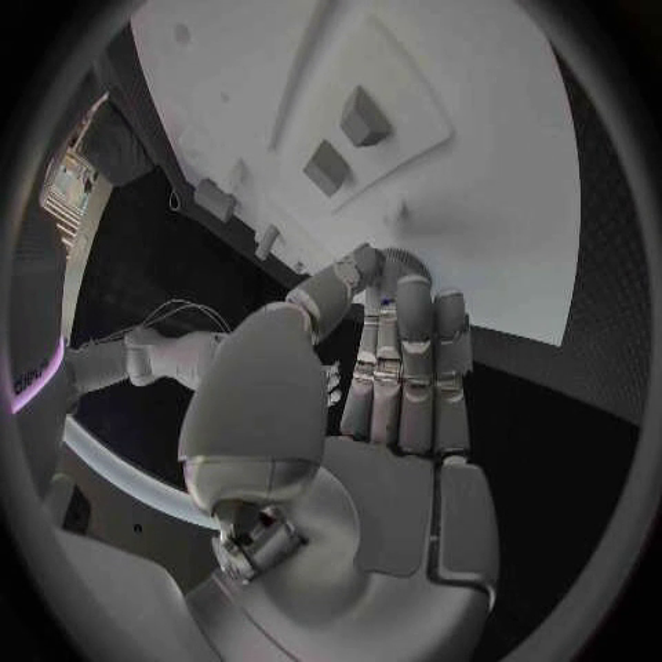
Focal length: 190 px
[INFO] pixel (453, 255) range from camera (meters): 0.12
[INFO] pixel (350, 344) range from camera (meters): 0.89
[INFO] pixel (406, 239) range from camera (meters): 0.14
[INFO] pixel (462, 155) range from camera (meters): 0.06
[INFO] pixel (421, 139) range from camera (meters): 0.06
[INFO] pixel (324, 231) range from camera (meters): 0.19
